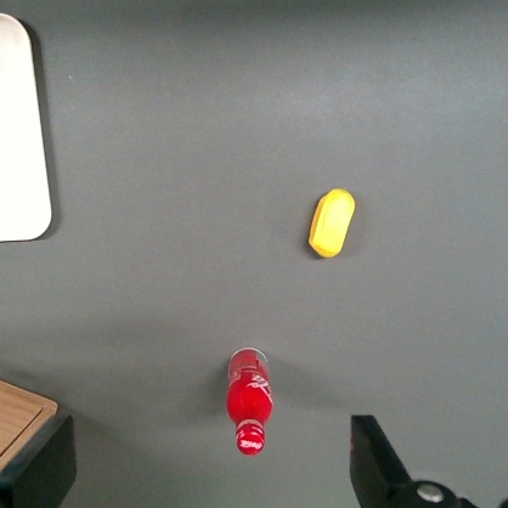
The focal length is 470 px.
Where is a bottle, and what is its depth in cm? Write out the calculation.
Position in the image: (248, 400)
Opposite edges: (227, 401), (272, 401)
Size in pixels = 272 - 227 = 45 px
Real size: about 4.8 cm
Distance = focal length * real size / size in pixels = 470 * 4.8 / 45 = 50.1 cm
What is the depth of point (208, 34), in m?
0.554
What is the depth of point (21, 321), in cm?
61.5
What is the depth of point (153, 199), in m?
0.589
